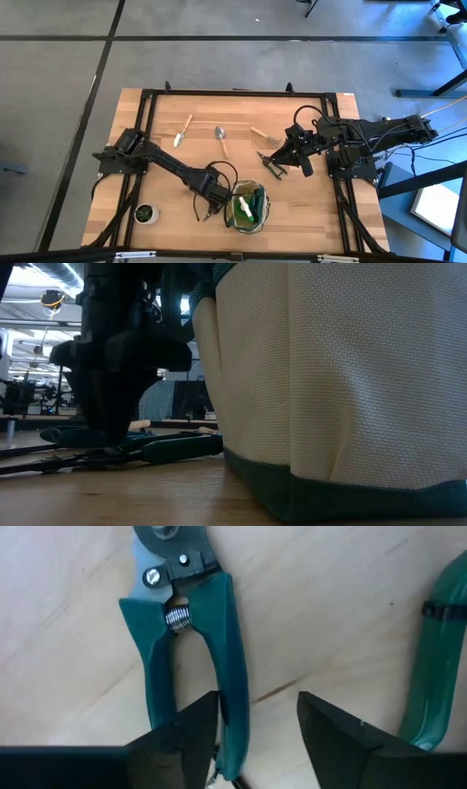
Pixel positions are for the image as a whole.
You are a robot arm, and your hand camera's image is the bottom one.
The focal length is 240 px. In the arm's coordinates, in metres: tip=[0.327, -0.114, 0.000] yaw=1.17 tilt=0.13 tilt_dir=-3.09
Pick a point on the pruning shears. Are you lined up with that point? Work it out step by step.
Pruning shears: pixel (223, 642)
Spot straight below the gripper: (256, 695)
Offset right in the picture ≈ -0.014 m
Offset up in the picture ≈ 0.029 m
Picture right, in the arm's axes = (cos(yaw), sin(yaw)) = (cos(1.17), sin(1.17)) = (0.390, 0.921)
Picture up, in the arm's axes = (-sin(yaw), cos(yaw)) = (-0.921, 0.390)
Move = offset right × picture right + offset up × picture up = -0.014 × (0.390, 0.921) + 0.029 × (-0.921, 0.390) = (-0.032, -0.002) m
Goal = tip + move = (0.327, -0.114) + (-0.032, -0.002) = (0.295, -0.116) m
Distance to move = √((-0.032)² + (-0.002)²) = 0.032 m
Lined up (within 0.02 m)? 0.032 ≥ 0.02, so no
